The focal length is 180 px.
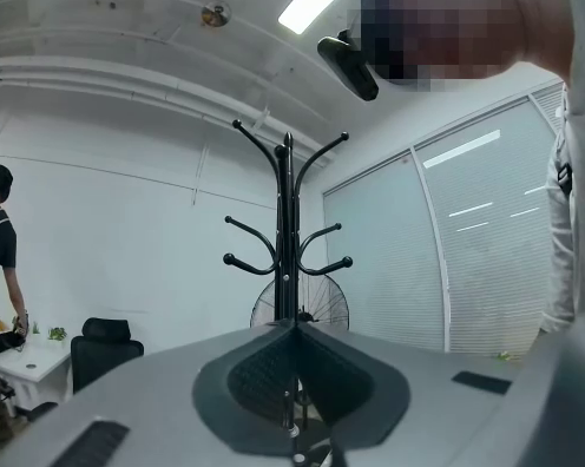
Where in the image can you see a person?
(6, 244)

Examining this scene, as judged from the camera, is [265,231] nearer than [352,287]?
No

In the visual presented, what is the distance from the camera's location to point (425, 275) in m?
1.08

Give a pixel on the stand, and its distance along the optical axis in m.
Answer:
(287, 234), 0.381 m

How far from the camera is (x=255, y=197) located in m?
1.85

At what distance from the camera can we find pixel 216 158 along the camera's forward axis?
169.5 cm

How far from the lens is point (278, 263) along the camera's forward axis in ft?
1.22

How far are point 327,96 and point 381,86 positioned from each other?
713 mm

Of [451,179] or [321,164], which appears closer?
[451,179]

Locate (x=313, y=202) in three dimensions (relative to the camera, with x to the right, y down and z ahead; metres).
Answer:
(0.249, -0.381, 2.133)

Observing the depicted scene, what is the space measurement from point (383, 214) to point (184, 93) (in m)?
1.95

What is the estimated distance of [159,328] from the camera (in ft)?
3.48

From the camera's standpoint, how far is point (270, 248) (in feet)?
1.34

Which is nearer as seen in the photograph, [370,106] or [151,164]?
[151,164]

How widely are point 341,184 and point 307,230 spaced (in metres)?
0.62

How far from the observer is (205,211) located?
1520mm

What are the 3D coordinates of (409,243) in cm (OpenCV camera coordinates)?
(89.7, 7.2, 121.5)

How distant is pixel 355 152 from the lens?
177.7 centimetres

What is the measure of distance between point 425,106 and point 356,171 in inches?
36.17
